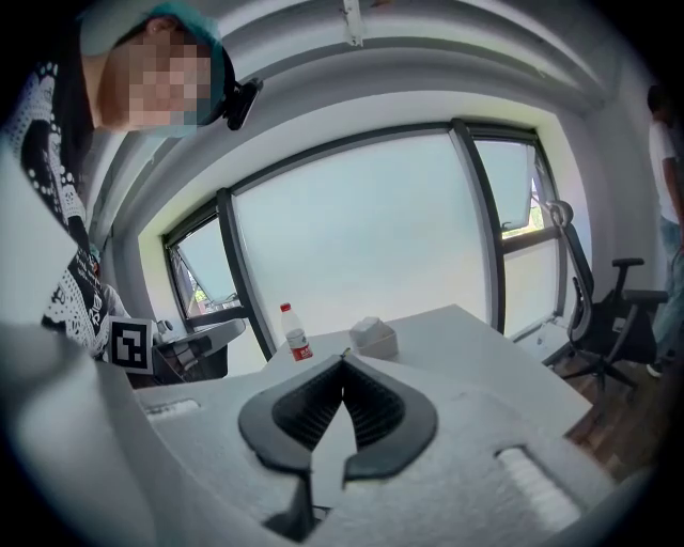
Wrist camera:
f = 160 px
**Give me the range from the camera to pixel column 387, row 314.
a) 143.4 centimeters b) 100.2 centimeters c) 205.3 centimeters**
b) 100.2 centimeters

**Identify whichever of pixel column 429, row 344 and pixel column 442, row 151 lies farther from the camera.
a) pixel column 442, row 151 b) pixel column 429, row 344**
a) pixel column 442, row 151

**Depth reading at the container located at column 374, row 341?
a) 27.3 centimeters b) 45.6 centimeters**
b) 45.6 centimeters

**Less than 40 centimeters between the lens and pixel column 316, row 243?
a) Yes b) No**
b) No

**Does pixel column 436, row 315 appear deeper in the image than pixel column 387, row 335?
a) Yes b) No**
a) Yes

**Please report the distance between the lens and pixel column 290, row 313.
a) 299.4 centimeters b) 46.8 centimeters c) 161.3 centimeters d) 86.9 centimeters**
b) 46.8 centimeters

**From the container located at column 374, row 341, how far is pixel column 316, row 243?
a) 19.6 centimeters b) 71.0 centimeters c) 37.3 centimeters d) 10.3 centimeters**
b) 71.0 centimeters

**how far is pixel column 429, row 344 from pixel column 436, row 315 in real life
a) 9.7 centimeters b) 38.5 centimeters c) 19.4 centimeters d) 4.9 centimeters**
c) 19.4 centimeters

